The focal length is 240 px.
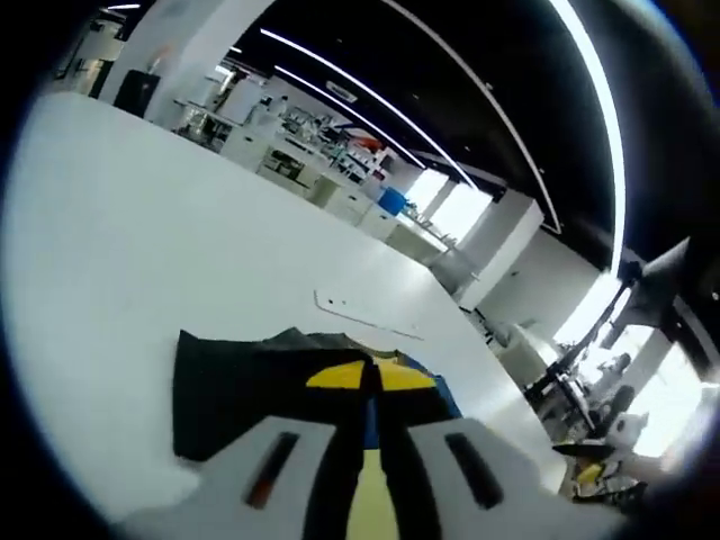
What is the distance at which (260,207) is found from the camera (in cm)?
57.9

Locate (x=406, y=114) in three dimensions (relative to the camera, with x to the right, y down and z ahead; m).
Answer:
(0.834, -3.306, 4.448)

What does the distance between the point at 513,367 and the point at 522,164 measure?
318.4 centimetres

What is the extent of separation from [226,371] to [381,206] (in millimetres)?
2717

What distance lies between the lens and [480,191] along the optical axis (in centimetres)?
509.6

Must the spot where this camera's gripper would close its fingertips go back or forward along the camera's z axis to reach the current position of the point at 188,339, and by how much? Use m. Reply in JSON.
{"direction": "forward", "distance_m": 0.057}

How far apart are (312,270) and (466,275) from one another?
266.7cm

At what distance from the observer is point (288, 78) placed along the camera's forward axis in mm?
4555

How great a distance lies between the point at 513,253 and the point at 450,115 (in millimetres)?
2901

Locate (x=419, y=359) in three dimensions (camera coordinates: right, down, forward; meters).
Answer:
(0.103, 0.197, 0.454)

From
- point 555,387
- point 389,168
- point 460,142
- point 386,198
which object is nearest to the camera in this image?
point 555,387

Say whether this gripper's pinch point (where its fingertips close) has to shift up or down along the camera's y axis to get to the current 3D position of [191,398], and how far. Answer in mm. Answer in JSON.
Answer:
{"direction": "down", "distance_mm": 59}

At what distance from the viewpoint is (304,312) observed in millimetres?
364

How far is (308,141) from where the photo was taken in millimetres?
5031

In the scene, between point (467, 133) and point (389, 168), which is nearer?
point (467, 133)

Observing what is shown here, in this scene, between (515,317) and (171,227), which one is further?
(515,317)

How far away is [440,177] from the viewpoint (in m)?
5.737

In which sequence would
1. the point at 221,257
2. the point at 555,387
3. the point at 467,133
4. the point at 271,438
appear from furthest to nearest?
the point at 467,133
the point at 555,387
the point at 221,257
the point at 271,438

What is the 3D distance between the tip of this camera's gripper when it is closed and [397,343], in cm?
35.6

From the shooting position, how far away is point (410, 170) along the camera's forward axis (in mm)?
5970

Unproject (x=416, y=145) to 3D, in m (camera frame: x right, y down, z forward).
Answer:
(1.283, -3.168, 5.717)

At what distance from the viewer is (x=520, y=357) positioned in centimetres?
202.0

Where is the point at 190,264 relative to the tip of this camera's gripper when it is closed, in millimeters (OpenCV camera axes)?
(-251, -49, 144)

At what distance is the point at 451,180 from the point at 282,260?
614.6cm

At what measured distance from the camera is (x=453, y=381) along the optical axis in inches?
17.90

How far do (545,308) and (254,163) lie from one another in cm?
532.0

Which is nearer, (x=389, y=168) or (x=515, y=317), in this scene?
(x=515, y=317)
